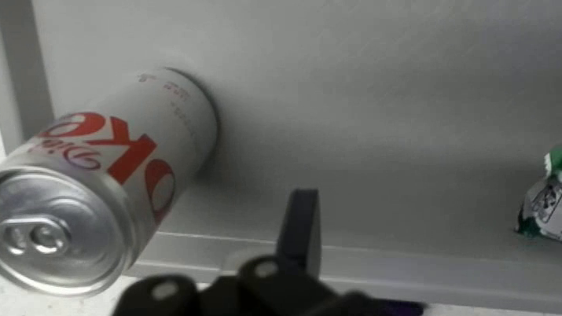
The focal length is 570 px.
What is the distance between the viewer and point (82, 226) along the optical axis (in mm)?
205

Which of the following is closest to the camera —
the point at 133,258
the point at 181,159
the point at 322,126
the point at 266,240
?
the point at 133,258

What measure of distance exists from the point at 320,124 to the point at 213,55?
6.0 centimetres

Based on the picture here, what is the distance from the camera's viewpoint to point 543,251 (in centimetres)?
28.9

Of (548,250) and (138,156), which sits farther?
(548,250)

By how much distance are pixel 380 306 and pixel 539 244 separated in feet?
0.754

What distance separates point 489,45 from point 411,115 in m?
0.049

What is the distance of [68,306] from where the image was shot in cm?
37.5

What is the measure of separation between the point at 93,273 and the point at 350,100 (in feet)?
0.439

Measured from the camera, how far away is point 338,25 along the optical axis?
10.19 inches

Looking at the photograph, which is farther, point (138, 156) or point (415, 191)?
point (415, 191)

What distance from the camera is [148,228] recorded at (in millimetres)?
217

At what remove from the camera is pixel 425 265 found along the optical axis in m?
0.303

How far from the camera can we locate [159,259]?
326 mm

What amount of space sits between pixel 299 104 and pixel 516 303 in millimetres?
154

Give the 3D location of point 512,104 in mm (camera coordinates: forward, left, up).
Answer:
(257, -108, 25)

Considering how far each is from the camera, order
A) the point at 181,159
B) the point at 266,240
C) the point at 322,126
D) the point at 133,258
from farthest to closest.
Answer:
the point at 266,240, the point at 322,126, the point at 181,159, the point at 133,258

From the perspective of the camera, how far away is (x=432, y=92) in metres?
0.263

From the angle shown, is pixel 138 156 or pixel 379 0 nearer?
pixel 138 156

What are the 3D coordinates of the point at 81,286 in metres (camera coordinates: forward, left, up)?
(0.216, 0.069, -0.045)

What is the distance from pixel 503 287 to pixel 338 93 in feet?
0.444

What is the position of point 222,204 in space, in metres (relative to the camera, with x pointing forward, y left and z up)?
(0.316, 0.031, -0.025)

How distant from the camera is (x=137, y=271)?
0.331 metres
